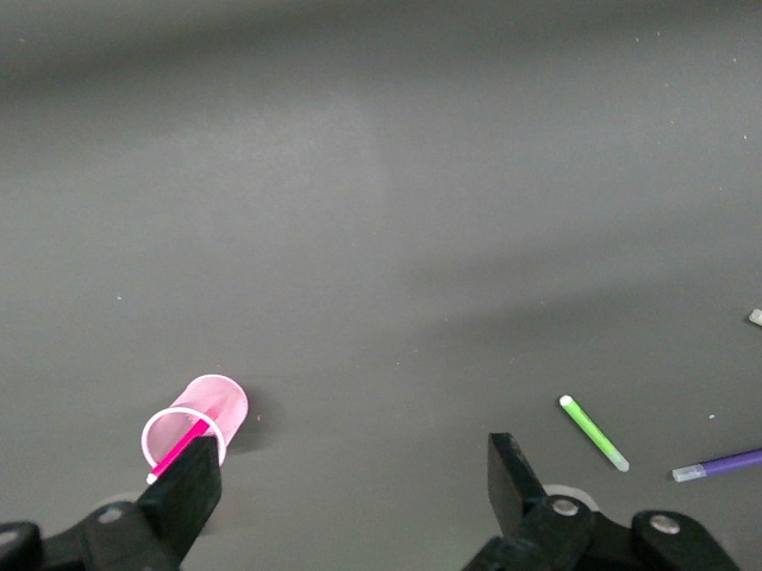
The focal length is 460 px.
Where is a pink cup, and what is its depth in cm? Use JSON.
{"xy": [212, 399], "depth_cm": 54.2}
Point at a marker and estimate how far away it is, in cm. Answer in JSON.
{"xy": [578, 415], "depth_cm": 57.2}
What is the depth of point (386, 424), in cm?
59.0
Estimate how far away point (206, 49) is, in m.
0.493
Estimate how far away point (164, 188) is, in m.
0.527
